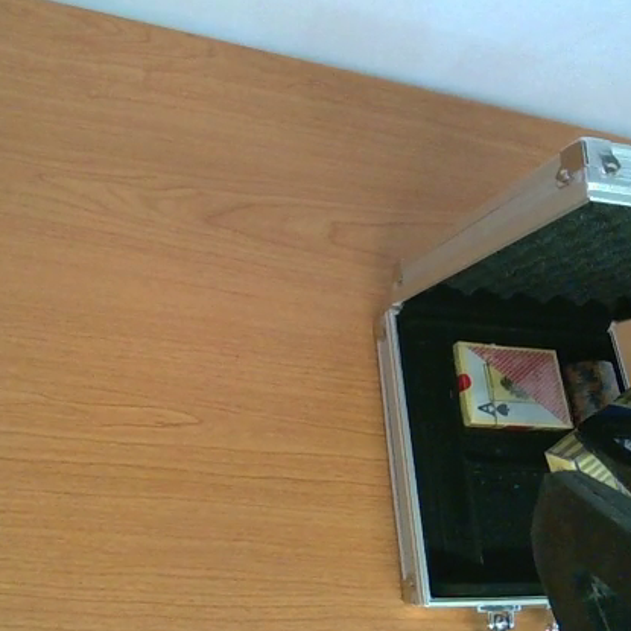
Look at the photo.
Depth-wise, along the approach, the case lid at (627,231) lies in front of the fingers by 22.1 centimetres.
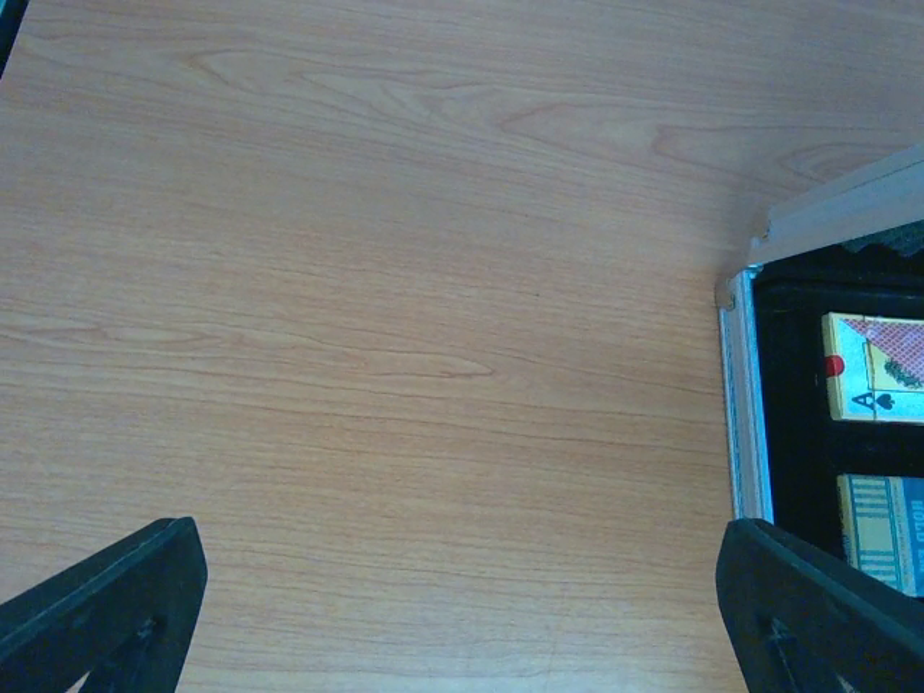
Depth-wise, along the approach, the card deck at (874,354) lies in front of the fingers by 23.2 centimetres.
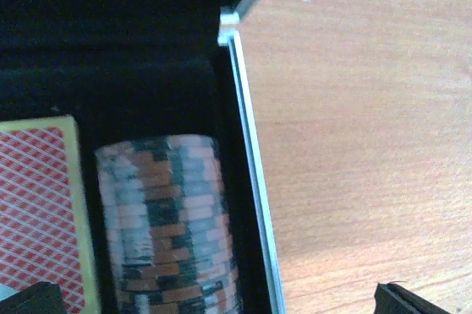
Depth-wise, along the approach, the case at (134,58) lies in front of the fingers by 3.5 centimetres.
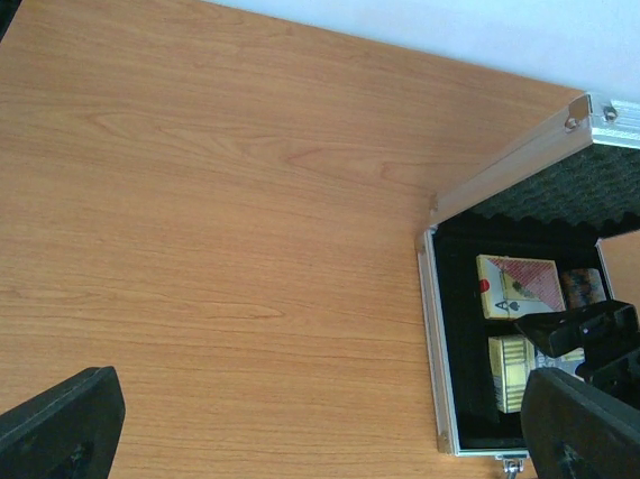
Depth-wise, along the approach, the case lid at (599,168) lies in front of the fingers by 21.1 centimetres.
